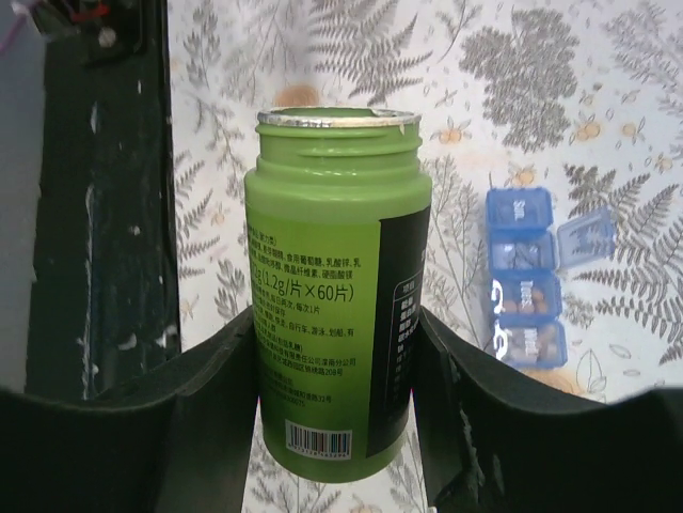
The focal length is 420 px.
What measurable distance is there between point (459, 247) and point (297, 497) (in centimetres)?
19.4

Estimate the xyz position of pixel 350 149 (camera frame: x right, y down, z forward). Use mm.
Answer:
(2, -23, 88)

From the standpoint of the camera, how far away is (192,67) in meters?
0.39

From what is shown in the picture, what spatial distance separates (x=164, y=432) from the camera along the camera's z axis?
0.07m

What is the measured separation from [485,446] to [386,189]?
0.05 meters

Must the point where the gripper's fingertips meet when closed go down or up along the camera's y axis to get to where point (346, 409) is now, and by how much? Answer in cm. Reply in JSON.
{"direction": "down", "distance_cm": 2.0}

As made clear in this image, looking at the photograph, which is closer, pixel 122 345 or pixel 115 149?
pixel 122 345

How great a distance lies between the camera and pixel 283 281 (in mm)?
100

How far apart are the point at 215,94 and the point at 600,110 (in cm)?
31.1

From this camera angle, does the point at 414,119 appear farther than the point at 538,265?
No

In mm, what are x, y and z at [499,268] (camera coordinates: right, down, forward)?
(101, 5, 267)

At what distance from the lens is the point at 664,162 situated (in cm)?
28.2

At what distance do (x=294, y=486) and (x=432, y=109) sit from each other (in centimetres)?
28.7

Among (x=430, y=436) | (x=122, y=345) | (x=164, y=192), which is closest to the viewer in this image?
(x=430, y=436)

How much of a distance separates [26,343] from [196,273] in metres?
0.15

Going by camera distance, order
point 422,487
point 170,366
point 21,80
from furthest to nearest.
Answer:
point 21,80, point 422,487, point 170,366

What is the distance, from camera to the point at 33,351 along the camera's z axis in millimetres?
327

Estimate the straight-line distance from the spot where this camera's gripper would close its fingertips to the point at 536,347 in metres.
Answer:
0.15

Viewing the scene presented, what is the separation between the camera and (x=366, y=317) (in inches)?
4.01

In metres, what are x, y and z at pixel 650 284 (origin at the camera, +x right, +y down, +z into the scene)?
(0.194, 0.015, 0.261)

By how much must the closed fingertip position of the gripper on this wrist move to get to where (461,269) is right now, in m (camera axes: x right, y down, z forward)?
(0.083, -0.013, 0.137)

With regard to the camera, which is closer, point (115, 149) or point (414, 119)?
point (414, 119)

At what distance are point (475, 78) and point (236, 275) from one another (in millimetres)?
241

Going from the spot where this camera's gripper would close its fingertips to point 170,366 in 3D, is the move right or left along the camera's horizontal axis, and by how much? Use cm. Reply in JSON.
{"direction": "left", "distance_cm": 3.6}

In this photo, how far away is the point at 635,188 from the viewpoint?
280 millimetres

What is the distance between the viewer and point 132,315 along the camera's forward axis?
1.062 ft

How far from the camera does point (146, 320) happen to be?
320 millimetres
